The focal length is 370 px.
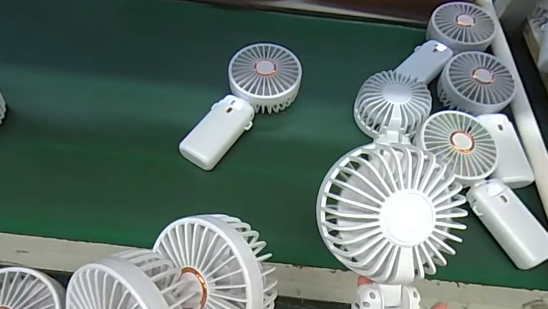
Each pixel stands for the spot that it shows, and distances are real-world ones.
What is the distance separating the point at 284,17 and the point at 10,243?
1.518 feet

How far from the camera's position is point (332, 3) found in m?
0.598

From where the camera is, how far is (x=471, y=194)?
1.333ft

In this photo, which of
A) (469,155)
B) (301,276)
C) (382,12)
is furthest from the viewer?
(382,12)

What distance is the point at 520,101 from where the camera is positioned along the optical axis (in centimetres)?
48.2

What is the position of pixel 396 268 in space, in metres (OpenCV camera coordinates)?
(0.073, 0.067, 0.218)

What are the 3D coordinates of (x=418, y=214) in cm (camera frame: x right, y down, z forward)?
(8.5, 3.6, 22.0)

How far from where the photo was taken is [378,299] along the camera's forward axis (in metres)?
0.230

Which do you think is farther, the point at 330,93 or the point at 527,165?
the point at 330,93

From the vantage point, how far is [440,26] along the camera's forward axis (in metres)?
0.537

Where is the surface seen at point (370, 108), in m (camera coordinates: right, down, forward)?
(0.115, -0.053, 0.453)

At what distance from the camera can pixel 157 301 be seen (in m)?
0.192

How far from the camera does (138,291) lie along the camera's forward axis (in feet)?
0.625

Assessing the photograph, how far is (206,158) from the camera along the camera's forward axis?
16.02 inches

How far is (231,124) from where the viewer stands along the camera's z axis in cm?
43.0

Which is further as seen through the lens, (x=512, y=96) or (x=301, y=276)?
(x=512, y=96)

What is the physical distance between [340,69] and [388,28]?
0.093 metres

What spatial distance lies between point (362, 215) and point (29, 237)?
0.317 m

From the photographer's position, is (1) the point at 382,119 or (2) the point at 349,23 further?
(2) the point at 349,23

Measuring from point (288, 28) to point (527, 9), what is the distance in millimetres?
343

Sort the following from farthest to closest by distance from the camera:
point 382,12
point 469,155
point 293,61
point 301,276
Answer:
1. point 382,12
2. point 293,61
3. point 469,155
4. point 301,276

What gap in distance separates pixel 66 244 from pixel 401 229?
1.049ft

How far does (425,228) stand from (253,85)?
11.28 inches
